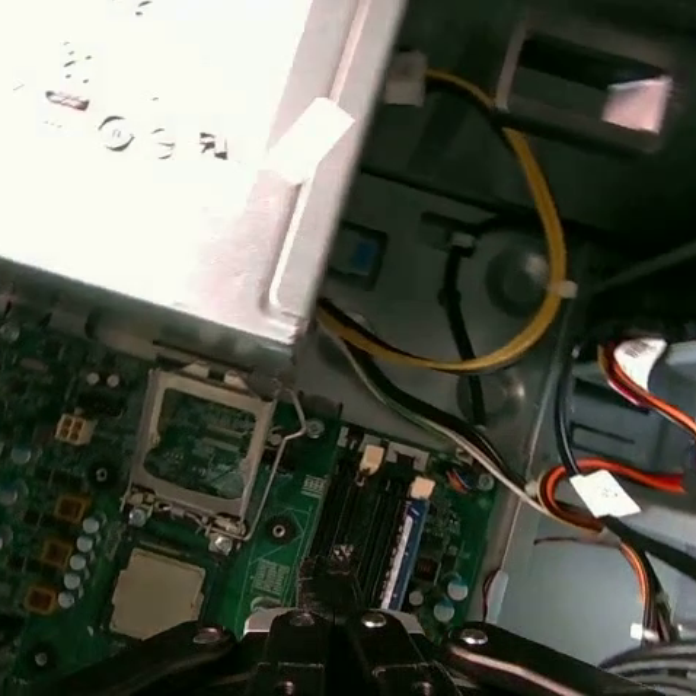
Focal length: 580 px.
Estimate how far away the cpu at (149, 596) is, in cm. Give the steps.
Real span ≈ 3.4 cm
Opposite edges: (116, 587), (200, 610)
Apparent span = sqrt((200 - 116)^2 + (610 - 587)^2) = 87 px
Distance from the camera = focal length * real span / apparent span = 580 * 3.4 / 87 = 22.7 cm
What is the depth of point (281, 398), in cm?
23.8
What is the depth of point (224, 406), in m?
0.24
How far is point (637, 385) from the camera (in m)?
0.18
